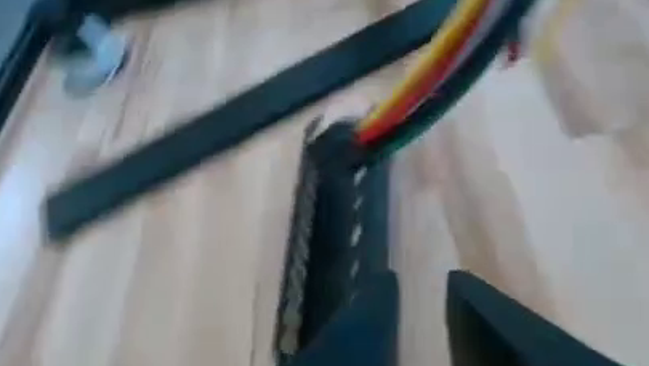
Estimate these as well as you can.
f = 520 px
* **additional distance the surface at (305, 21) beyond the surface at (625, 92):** 179 millimeters
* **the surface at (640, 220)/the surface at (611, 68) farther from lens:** the surface at (611, 68)
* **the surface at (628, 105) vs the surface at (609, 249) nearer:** the surface at (609, 249)
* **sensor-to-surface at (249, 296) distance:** 331 millimeters
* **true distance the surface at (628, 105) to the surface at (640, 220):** 101 millimeters
